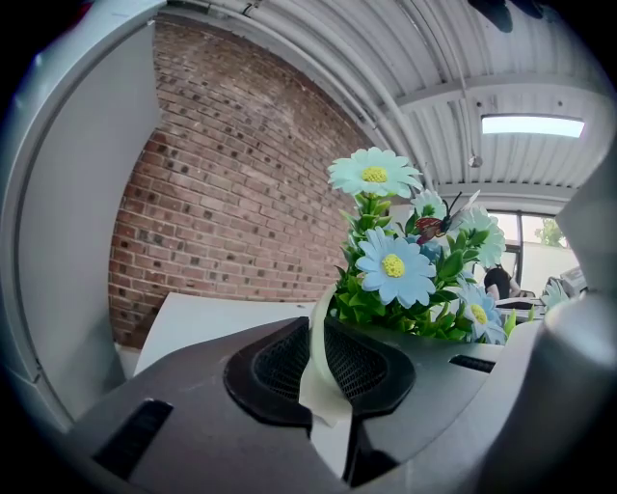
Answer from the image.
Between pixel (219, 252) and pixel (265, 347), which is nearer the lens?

Should be pixel (265, 347).

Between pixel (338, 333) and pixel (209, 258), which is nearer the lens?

Should be pixel (338, 333).

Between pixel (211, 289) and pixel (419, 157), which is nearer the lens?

Should be pixel (211, 289).

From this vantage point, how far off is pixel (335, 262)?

I'd estimate 121.4 centimetres.

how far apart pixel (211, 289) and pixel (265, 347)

79.9 centimetres

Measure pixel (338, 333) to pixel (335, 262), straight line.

Around 115.1 centimetres.

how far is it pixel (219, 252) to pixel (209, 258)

Close to 5.7 centimetres.

